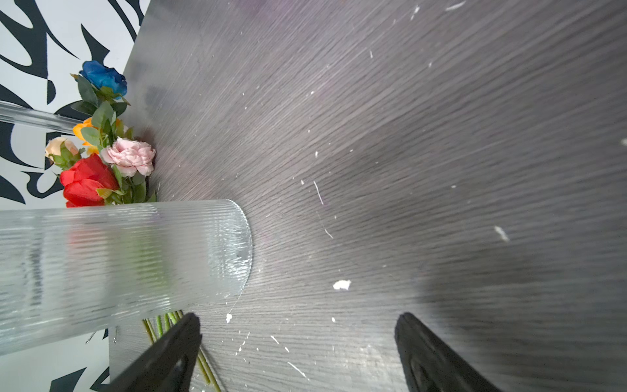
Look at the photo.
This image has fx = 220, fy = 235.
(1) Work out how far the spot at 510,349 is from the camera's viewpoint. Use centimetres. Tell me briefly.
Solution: 8.6 cm or so.
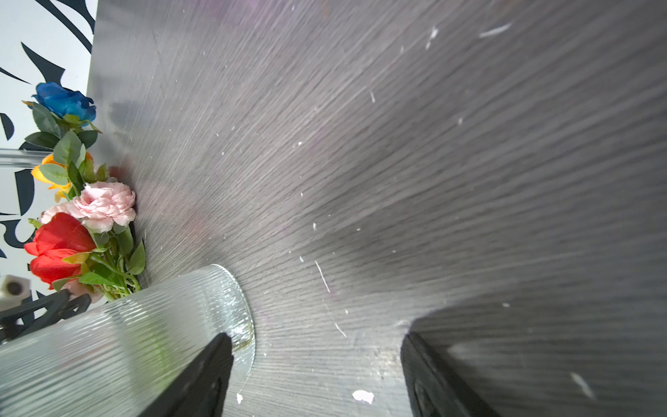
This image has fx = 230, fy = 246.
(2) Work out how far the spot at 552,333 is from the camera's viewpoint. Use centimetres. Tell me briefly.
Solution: 6.8 cm or so.
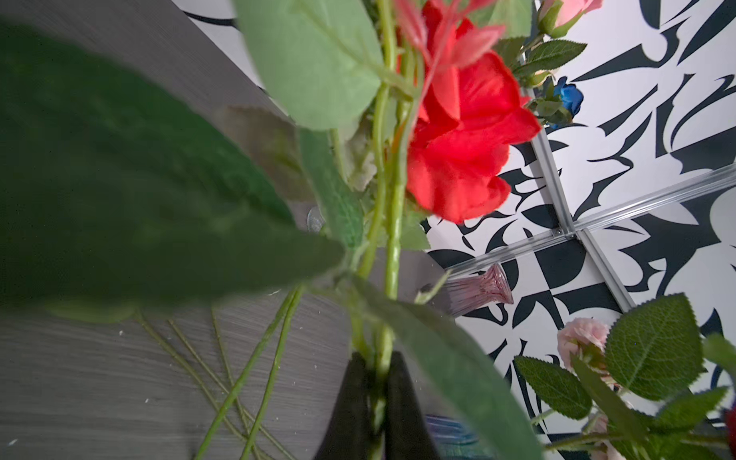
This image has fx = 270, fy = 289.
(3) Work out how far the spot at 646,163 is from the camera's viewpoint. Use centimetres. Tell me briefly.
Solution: 66.5 cm or so.
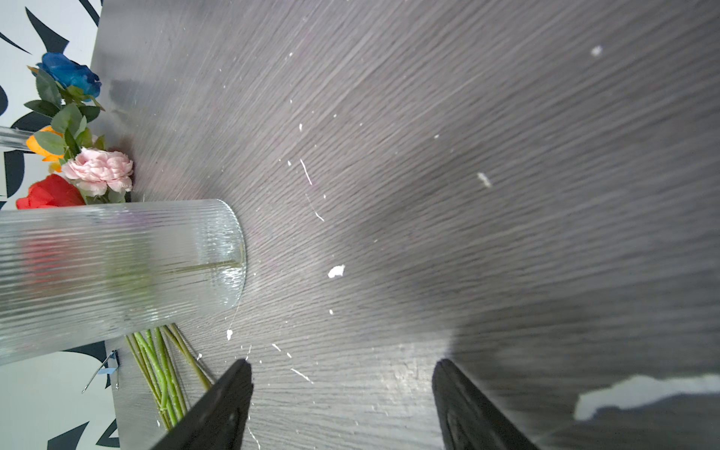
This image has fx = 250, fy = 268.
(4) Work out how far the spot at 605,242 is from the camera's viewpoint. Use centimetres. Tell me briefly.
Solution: 7.3 cm or so.
